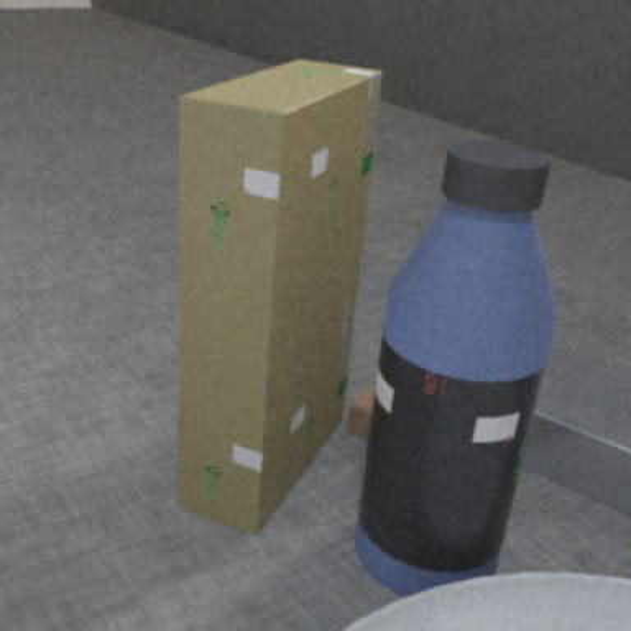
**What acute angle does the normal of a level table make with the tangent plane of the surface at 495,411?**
around 0 deg

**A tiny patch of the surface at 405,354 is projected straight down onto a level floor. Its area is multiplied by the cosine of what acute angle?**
around 89 deg

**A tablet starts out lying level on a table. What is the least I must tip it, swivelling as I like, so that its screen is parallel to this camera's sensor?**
around 63 deg

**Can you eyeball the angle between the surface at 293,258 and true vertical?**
around 0 deg

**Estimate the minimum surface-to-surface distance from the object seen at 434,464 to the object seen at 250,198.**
around 32 mm

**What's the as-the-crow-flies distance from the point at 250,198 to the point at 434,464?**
around 103 mm

